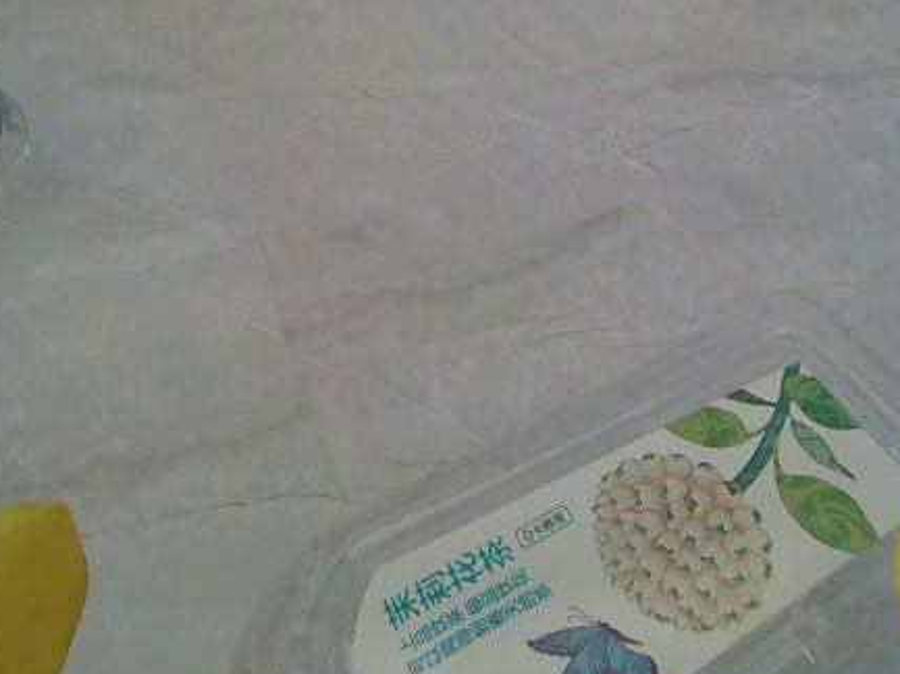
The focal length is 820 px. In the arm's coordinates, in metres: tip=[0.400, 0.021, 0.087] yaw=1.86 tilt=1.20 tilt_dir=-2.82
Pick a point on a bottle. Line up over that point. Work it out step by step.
Bottle: pixel (693, 533)
Where the gripper would land: (499, 593)
Offset right in the picture ≈ 0.026 m
Offset up in the picture ≈ 0.007 m
Picture right, in the arm's axes = (cos(yaw), sin(yaw)) = (cos(1.86), sin(1.86)) = (-0.285, 0.958)
Picture up, in the arm's axes = (-sin(yaw), cos(yaw)) = (-0.958, -0.285)
Move = offset right × picture right + offset up × picture up = 0.026 × (-0.285, 0.958) + 0.007 × (-0.958, -0.285) = (-0.014, 0.023) m
Goal = tip + move = (0.400, 0.021) + (-0.014, 0.023) = (0.386, 0.044) m
Distance to move = √((-0.014)² + 0.023²) = 0.027 m
Lined up to begin with (within 0.02 m)? 0.027 ≥ 0.02, so no
